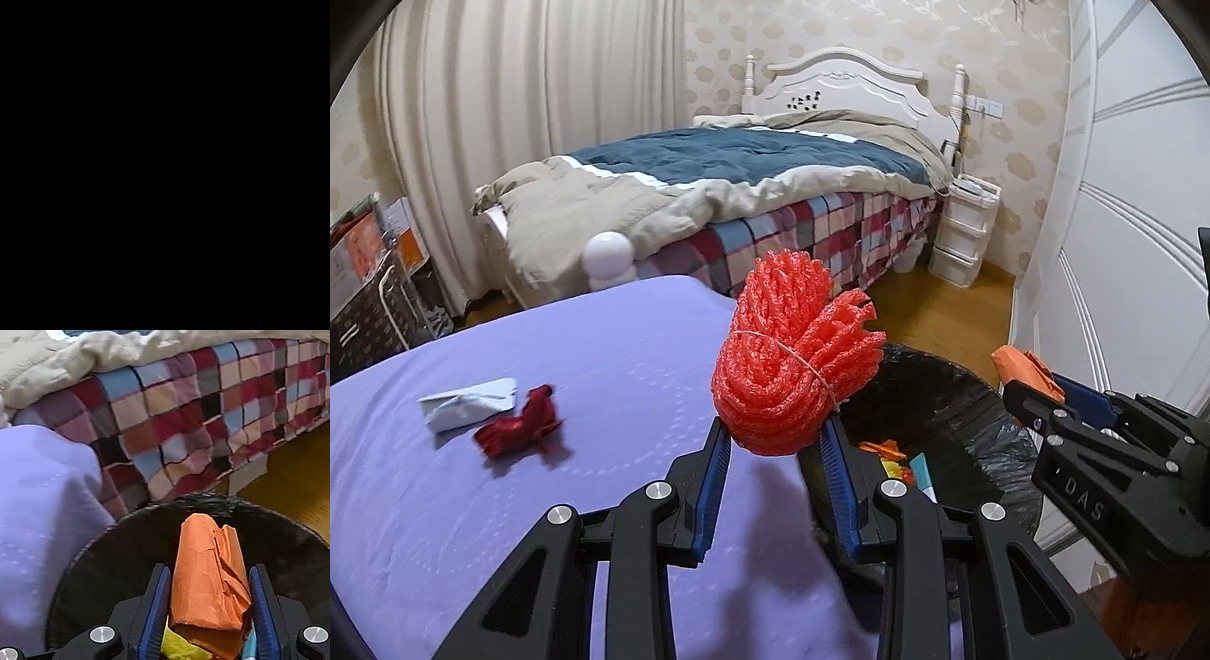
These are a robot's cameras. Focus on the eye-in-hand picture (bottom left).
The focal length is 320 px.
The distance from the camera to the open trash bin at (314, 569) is 0.281 meters.
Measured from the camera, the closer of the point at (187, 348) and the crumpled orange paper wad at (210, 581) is the crumpled orange paper wad at (210, 581).
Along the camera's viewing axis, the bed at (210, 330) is 0.590 meters out.
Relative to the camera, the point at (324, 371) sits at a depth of 0.938 meters.
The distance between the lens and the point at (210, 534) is 0.124 meters.
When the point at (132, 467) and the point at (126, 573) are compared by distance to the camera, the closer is the point at (126, 573).
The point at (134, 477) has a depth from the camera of 0.625 meters.
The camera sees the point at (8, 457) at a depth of 0.305 meters.
